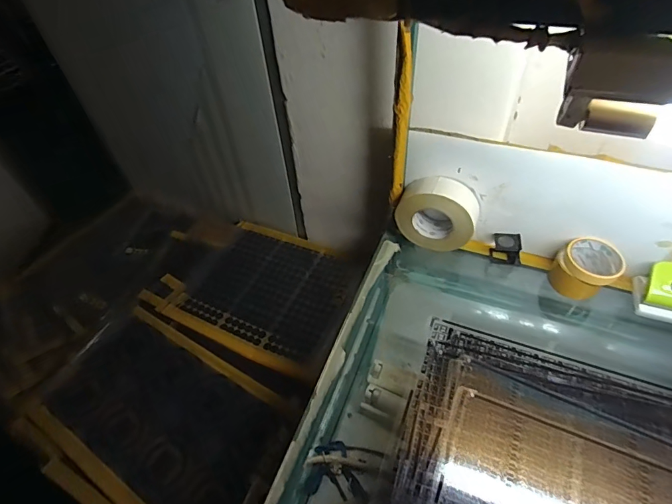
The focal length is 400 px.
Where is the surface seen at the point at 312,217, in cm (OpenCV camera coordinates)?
(-6.3, -9.4, 106.6)

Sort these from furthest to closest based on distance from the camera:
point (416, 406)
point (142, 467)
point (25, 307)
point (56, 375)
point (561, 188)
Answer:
point (25, 307)
point (56, 375)
point (142, 467)
point (561, 188)
point (416, 406)

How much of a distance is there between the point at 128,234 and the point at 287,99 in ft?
2.602

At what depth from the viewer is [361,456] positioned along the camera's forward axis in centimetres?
72.7

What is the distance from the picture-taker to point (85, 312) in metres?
1.095

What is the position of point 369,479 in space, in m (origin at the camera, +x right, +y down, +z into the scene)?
(0.059, 0.395, 0.694)

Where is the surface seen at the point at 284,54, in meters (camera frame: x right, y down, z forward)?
(-0.100, -0.380, 0.762)

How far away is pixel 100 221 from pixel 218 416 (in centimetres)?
84.2

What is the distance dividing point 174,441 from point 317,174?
2.134 feet

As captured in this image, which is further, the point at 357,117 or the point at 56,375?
the point at 56,375

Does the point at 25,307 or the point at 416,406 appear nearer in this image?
the point at 416,406

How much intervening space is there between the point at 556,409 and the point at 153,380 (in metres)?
0.795

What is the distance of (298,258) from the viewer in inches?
44.16

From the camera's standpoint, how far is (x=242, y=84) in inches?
35.06

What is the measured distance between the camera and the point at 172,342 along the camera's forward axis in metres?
0.953

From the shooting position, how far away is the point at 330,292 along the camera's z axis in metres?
1.027

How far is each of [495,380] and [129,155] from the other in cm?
127.3

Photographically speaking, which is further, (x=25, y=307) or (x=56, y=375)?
(x=25, y=307)

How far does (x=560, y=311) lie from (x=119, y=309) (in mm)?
1064

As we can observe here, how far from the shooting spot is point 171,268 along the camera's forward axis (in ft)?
3.683

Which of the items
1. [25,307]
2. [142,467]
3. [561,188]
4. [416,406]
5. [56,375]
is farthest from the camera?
[25,307]

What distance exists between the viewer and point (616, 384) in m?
0.619

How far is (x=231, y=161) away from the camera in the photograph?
107.4 centimetres
